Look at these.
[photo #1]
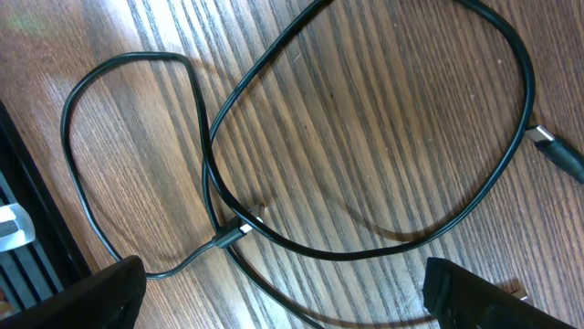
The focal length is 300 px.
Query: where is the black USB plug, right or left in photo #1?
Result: right
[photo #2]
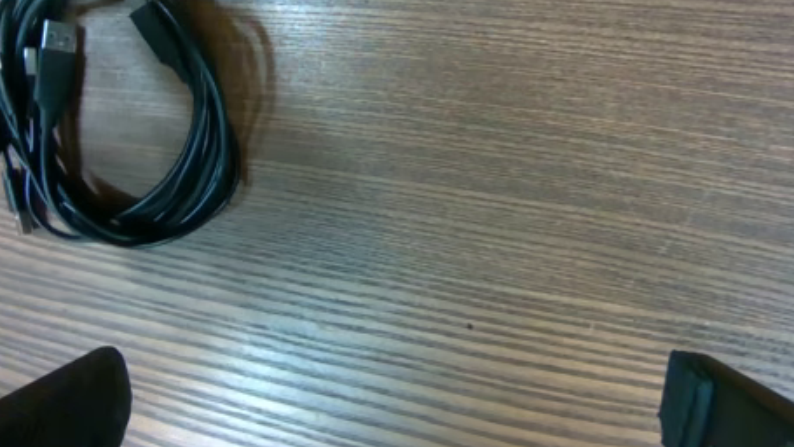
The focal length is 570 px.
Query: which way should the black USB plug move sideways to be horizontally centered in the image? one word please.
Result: right
